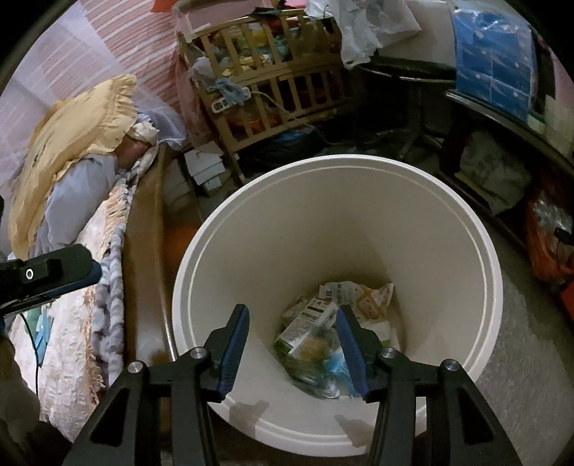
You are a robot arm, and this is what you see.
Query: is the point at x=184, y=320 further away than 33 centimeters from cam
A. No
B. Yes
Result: A
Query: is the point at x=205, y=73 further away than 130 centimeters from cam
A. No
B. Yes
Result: A
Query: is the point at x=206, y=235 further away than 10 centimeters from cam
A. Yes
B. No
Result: A
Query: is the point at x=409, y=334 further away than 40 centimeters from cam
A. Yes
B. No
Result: B
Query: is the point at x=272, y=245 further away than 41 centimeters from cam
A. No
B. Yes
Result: A
